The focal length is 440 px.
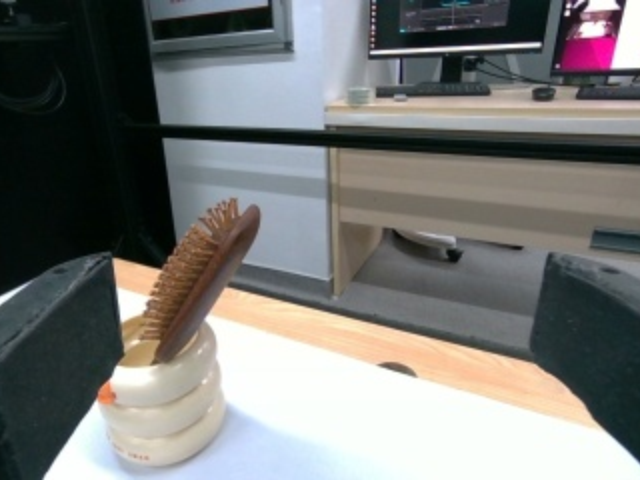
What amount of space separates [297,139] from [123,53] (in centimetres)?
71.6

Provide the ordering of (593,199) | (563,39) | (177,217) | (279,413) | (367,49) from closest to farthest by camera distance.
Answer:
(279,413), (593,199), (563,39), (367,49), (177,217)

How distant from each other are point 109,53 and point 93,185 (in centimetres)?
47.6

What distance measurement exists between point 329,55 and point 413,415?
4.153ft

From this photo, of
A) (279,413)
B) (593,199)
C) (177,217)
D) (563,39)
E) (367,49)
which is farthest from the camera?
(177,217)

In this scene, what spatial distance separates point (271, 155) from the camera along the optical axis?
158.3cm

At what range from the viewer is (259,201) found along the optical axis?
167.8cm

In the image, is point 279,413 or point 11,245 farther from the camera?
point 11,245

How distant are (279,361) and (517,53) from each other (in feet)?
4.795

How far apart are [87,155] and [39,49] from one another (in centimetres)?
36.9

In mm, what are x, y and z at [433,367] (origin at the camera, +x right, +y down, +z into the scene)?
(122, 138, 483)

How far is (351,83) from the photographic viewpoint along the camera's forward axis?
1.600 m

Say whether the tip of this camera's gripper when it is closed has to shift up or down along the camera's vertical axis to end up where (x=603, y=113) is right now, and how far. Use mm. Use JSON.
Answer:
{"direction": "up", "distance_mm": 323}

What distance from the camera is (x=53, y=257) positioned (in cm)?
147.7

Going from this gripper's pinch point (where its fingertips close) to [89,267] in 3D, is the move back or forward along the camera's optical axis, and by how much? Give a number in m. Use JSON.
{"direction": "back", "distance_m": 0.031}

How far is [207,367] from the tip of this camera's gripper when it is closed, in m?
0.260

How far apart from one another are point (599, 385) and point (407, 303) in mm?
1638

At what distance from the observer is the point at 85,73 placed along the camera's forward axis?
1.385 metres

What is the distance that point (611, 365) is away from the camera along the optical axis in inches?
3.04

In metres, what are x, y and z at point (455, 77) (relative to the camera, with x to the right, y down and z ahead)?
(0.512, -0.623, 1.701)

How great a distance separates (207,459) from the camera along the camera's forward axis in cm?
35.3

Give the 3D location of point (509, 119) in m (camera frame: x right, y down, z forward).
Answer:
(0.503, -0.324, 1.203)

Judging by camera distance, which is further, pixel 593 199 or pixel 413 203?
pixel 413 203

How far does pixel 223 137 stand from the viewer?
4.181 ft

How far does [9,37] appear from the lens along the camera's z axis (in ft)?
3.928

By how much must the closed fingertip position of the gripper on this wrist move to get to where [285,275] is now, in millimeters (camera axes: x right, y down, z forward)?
(-147, 138, 1672)

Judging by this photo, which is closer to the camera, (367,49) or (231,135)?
(231,135)
